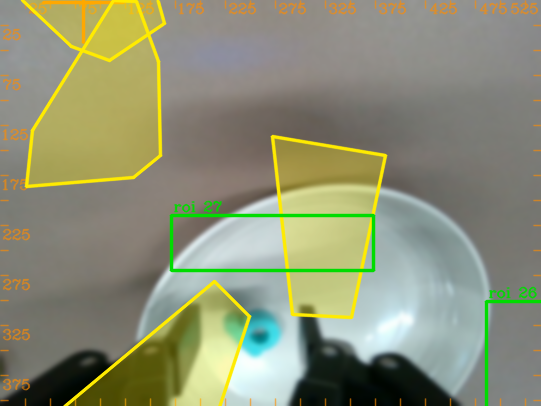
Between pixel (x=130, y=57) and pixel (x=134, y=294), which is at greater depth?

Pixel (x=134, y=294)

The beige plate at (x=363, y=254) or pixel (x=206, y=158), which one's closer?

Pixel (x=206, y=158)

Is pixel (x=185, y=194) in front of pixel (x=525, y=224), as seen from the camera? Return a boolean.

True

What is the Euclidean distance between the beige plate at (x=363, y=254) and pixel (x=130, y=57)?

0.155m

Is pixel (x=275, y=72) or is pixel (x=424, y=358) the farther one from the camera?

Pixel (x=424, y=358)

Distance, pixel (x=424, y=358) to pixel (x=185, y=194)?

0.188m

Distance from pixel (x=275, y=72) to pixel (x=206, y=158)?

0.053m

